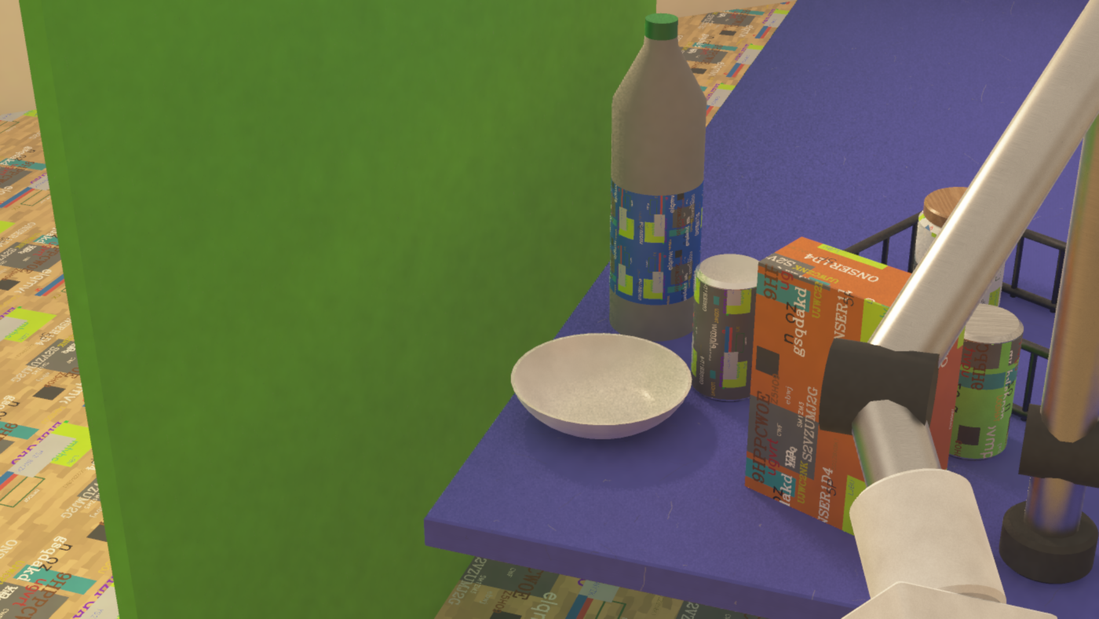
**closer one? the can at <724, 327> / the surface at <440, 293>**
the can at <724, 327>

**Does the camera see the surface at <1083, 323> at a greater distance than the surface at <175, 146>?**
no

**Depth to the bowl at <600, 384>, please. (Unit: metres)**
1.51 m

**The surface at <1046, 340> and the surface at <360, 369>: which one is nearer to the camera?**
the surface at <1046, 340>

